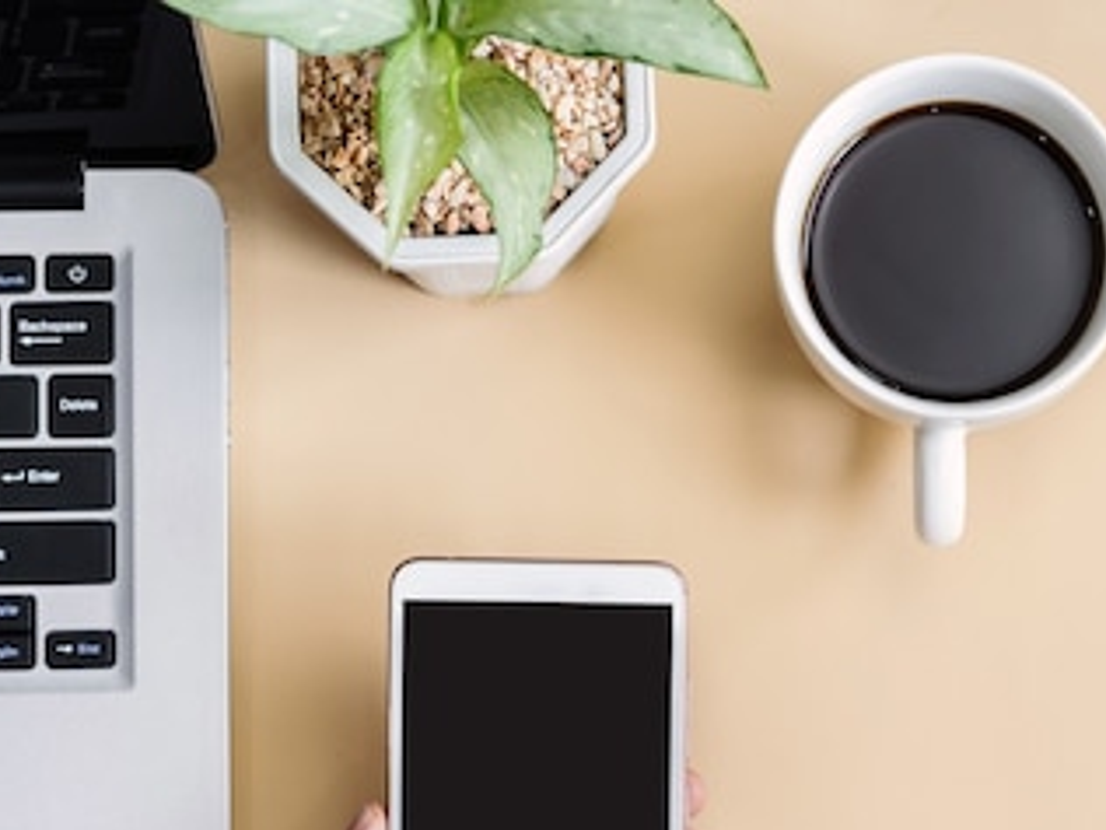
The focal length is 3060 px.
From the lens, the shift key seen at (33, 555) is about 76.4 centimeters away.
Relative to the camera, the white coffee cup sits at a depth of 74.8 centimeters.
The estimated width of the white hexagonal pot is 8.2 centimeters.
